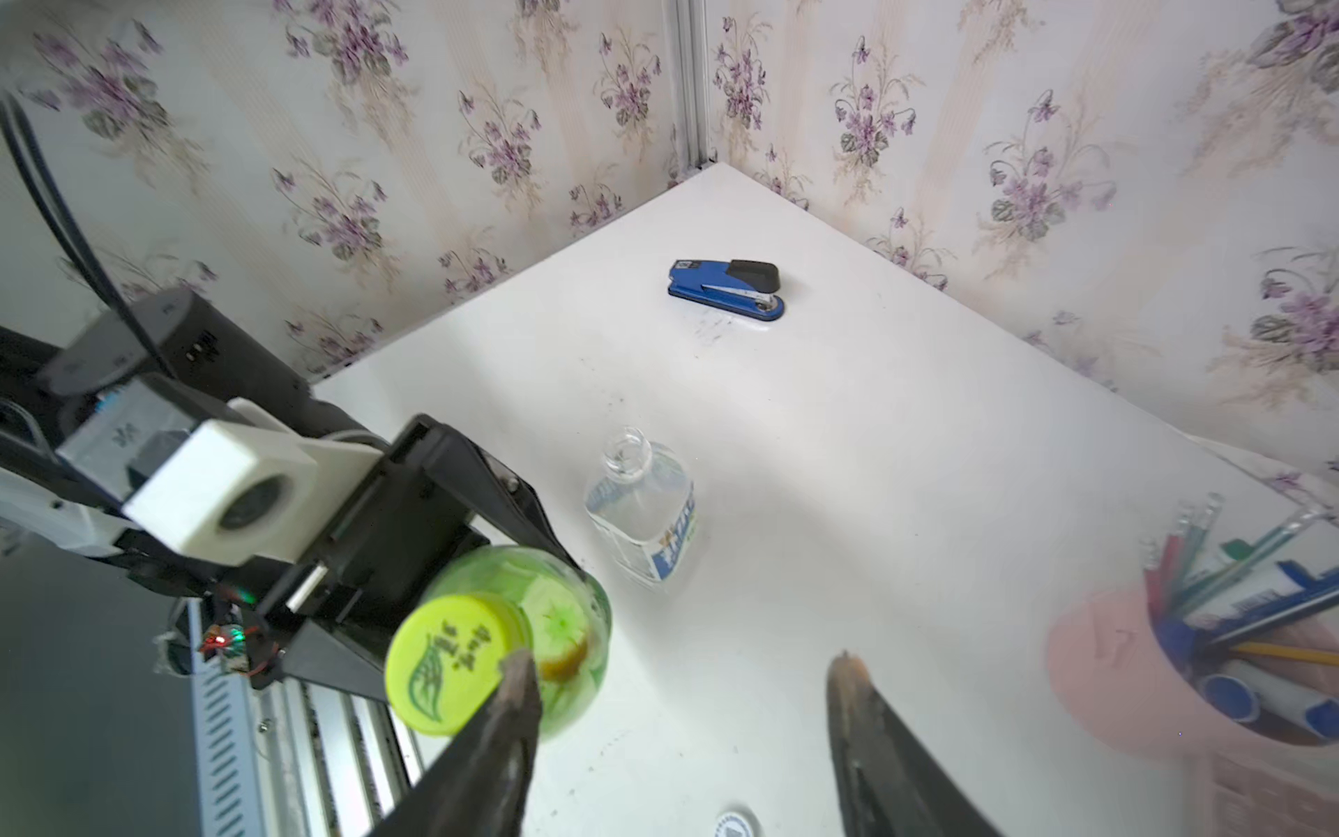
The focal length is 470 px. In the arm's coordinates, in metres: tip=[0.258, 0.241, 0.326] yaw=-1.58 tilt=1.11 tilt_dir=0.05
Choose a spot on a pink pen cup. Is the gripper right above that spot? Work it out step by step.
Pink pen cup: pixel (1158, 673)
Spot straight below the gripper: (723, 766)
Offset right in the picture ≈ 0.269 m
Offset up in the picture ≈ 0.041 m
Picture right, in the arm's axes = (cos(yaw), sin(yaw)) = (cos(-1.58), sin(-1.58)) = (-0.009, -1.000)
Picture up, in the arm's axes = (-sin(yaw), cos(yaw)) = (1.000, -0.009)
Move = offset right × picture right + offset up × picture up = 0.269 × (-0.009, -1.000) + 0.041 × (1.000, -0.009) = (0.039, -0.269) m
Goal = tip + move = (0.258, 0.241) + (0.039, -0.269) = (0.297, -0.028) m
Length of the move = √(0.039² + (-0.269)²) = 0.272 m
Lined up (within 0.02 m)? 0.272 ≥ 0.02, so no
